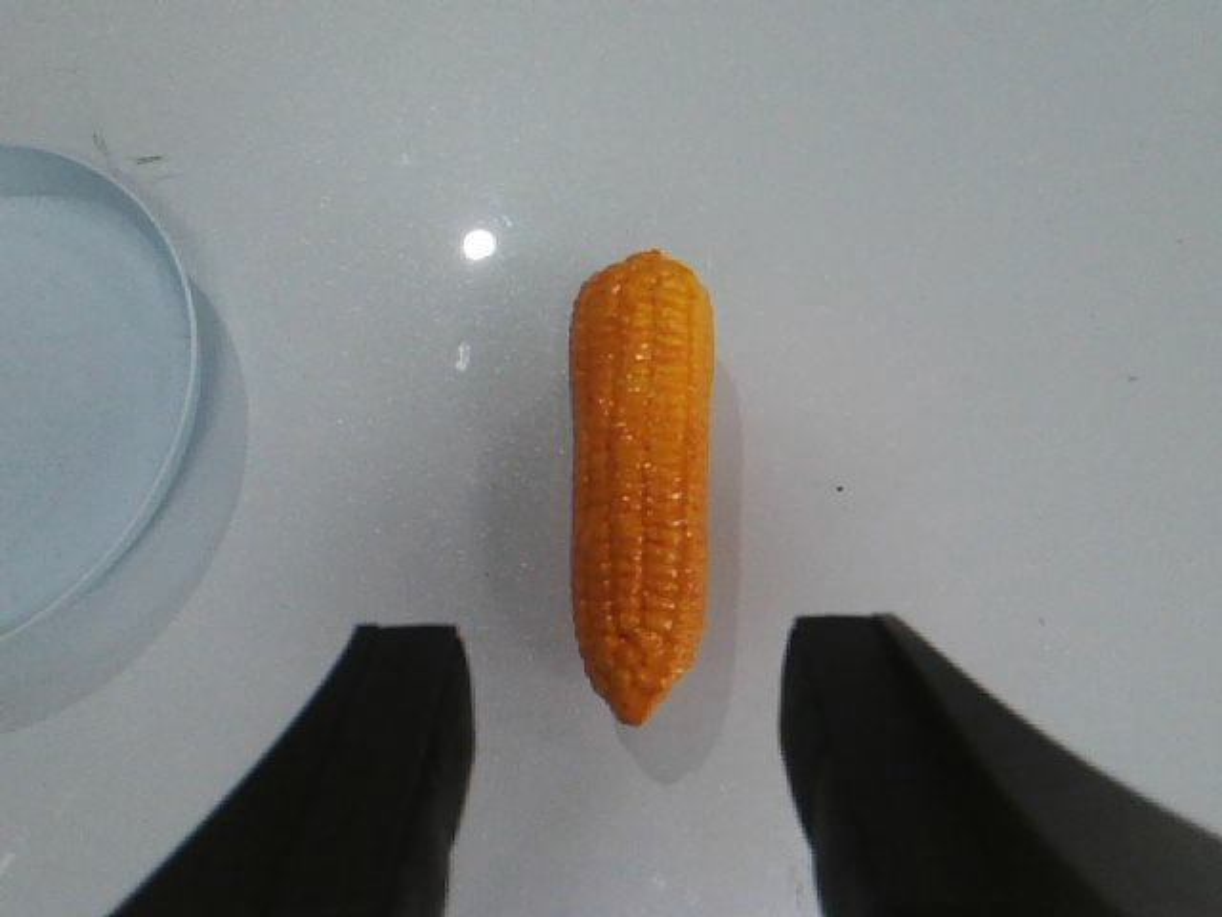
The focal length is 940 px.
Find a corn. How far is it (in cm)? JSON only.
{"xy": [642, 314], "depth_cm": 27.2}
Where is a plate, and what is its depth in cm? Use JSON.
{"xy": [100, 342], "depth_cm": 33.0}
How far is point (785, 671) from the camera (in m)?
0.113
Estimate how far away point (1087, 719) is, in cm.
27.3
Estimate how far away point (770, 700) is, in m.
0.280
